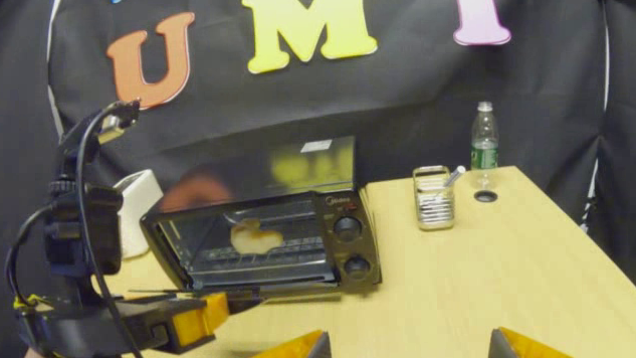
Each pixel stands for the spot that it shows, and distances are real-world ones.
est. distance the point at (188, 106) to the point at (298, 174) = 626 mm
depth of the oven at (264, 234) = 526 mm
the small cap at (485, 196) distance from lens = 639 mm
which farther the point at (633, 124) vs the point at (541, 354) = the point at (633, 124)
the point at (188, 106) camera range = 900 mm
